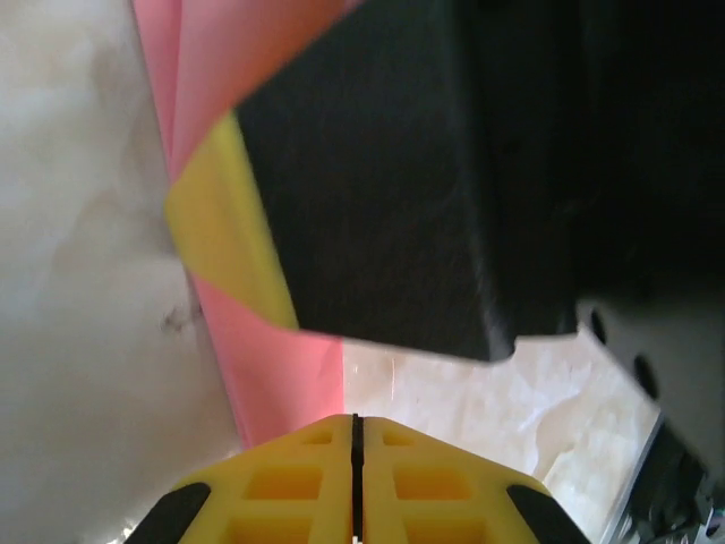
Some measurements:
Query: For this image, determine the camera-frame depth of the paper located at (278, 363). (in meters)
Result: 0.108 meters
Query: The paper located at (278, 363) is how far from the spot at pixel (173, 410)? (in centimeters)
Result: 2.5 centimeters
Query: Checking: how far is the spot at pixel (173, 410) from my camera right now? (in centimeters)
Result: 10.0 centimeters
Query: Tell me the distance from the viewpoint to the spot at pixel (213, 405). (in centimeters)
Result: 10.5 centimeters
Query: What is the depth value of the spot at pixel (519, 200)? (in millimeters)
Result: 65 millimeters
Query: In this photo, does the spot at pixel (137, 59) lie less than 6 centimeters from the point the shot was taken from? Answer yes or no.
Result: No
